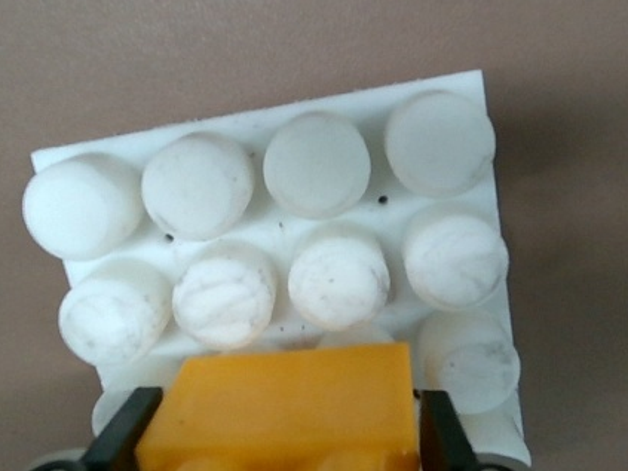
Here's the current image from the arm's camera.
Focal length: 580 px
The yellow block at 281,428: more than 20cm from the lens or not? No.
Which object lies further away from the lens, the spot at 175,459 or the spot at 254,69? spot at 254,69
Depth check: which is nearer the camera, the spot at 152,407 or the spot at 406,458? spot at 406,458
between the spot at 91,5 and the spot at 619,323 which is further from camera spot at 619,323
Compute the depth of the spot at 186,49 in camera coordinates. [cm] 15.4
